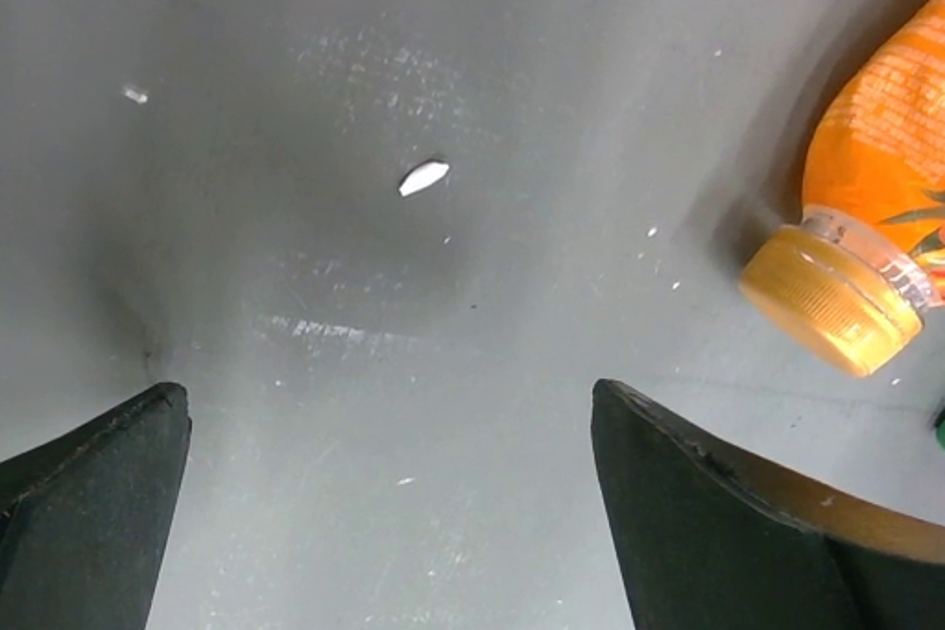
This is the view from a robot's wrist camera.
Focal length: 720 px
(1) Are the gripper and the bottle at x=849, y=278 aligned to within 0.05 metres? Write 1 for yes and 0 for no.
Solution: 0
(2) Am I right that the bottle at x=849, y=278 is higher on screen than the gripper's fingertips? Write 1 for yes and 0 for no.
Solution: 1
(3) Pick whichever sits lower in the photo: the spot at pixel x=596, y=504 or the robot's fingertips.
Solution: the spot at pixel x=596, y=504
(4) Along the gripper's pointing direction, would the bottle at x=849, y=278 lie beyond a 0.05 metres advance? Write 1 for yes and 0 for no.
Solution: 0
